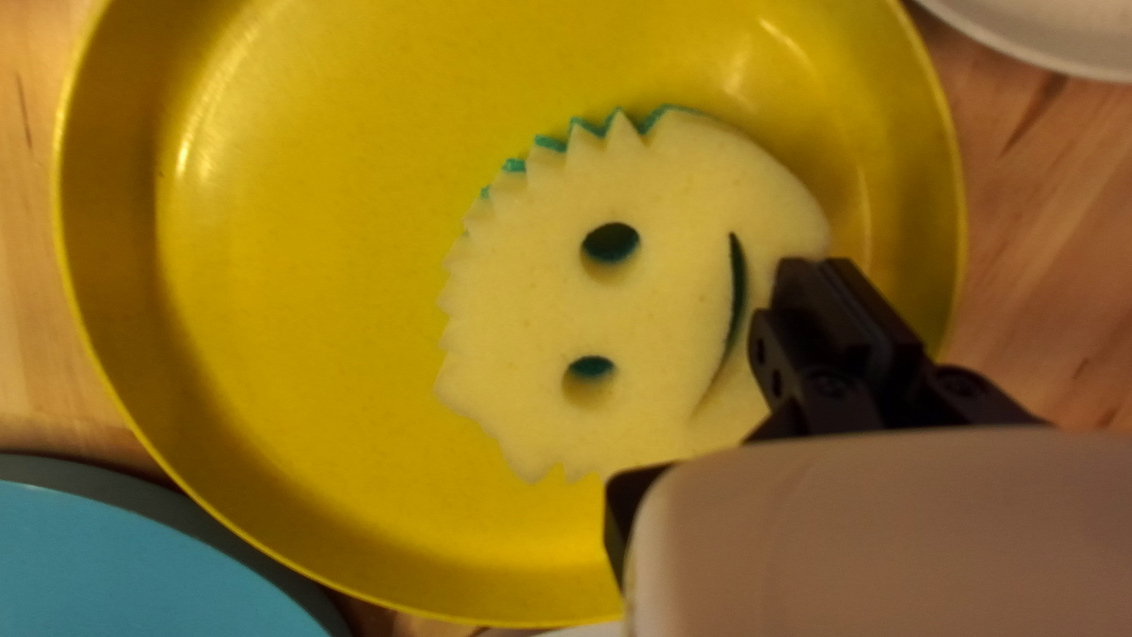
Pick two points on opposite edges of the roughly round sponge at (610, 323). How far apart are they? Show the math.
Real span ≈ 9.8 cm
Endpoints: (559, 462), (689, 110)
Span in pixels = √((689 − 559)² + (462 − 110)²) = 375 px
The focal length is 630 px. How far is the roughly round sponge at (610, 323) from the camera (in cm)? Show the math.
Distance = focal length × real span ÷ span in pixels = 630 × 9.8 ÷ 375 = 16.5 cm
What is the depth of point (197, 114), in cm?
17.0
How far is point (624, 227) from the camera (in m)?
0.167
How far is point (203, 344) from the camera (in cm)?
20.3
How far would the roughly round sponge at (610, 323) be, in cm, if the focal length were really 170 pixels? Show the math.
Distance = focal length × real span ÷ span in pixels = 170 × 9.8 ÷ 375 = 4.4 cm
